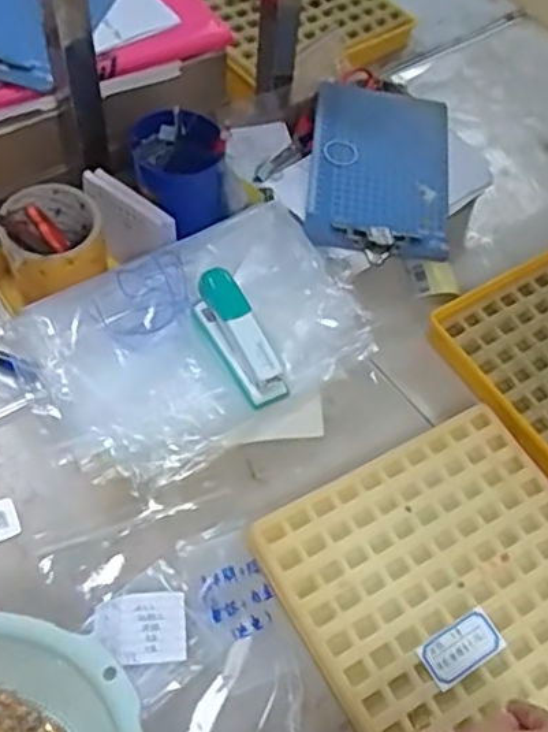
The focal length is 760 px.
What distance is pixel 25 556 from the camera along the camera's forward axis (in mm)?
622

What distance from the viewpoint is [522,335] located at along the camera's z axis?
0.760 m

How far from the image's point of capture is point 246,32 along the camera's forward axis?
37.60 inches

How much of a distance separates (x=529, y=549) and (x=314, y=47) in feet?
2.001

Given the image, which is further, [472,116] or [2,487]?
[472,116]

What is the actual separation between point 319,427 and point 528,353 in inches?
9.02

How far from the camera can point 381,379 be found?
2.428ft

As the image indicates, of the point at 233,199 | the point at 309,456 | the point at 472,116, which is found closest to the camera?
the point at 309,456

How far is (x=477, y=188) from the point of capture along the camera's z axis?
2.681 ft

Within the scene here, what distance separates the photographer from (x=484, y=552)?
634mm

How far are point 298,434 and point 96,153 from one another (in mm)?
346

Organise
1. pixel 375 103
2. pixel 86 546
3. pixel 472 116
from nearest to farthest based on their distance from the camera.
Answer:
pixel 86 546 < pixel 375 103 < pixel 472 116

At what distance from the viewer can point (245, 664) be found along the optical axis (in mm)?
585

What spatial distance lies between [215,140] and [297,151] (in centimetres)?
18.8

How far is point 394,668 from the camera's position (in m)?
0.575

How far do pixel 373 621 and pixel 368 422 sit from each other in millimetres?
196

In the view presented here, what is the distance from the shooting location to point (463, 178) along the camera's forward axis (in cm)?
81.5

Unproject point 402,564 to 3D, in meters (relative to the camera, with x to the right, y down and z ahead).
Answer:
(0.107, 0.165, 0.623)

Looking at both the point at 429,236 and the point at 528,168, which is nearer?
the point at 429,236

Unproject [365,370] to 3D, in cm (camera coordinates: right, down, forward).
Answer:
(8.9, 0.4, 73.8)

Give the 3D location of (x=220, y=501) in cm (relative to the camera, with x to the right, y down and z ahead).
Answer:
(-4.6, 11.7, 65.4)

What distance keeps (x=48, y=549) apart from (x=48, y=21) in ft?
1.488

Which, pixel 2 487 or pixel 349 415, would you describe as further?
pixel 349 415
